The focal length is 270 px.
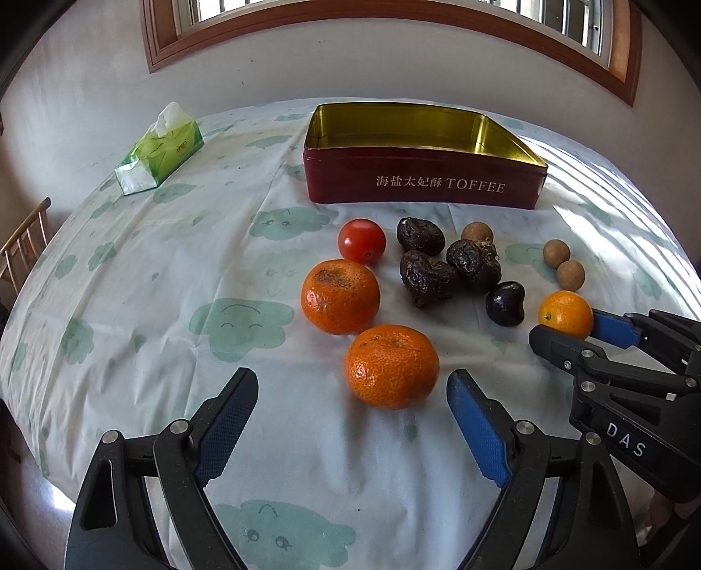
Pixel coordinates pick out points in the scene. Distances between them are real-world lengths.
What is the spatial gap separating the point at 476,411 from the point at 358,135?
358 millimetres

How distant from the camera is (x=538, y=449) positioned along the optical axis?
5.5 centimetres

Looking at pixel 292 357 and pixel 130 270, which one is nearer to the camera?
pixel 292 357

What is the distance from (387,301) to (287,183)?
0.168 metres

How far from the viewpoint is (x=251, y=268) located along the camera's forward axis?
181 mm

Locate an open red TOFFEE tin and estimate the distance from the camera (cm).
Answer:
(421, 187), 21.2 cm

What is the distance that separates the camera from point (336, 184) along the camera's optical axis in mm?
209

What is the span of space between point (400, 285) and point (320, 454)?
110 millimetres

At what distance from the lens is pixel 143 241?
0.211 m

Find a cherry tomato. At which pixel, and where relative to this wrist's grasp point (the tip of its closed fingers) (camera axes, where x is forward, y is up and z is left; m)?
(362, 241), offset (0.032, 0.068, -0.006)

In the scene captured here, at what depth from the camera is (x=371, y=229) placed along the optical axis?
0.165 metres

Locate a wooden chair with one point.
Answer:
(26, 239)

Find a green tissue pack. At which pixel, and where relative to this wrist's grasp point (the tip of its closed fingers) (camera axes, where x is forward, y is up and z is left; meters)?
(160, 149), offset (0.138, 0.244, 0.273)

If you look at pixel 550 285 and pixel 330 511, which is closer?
pixel 330 511

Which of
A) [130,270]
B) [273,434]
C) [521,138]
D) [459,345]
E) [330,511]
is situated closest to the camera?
[330,511]

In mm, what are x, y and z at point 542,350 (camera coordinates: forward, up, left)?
(126, -31, -109)

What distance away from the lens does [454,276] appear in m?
0.142

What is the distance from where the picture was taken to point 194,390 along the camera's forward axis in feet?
0.420

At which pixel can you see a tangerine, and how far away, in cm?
[391, 366], 10.5 cm

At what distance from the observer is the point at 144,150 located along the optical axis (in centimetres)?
25.4

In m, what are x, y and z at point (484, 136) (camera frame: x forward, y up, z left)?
(0.303, 0.230, -0.190)

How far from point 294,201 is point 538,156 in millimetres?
252
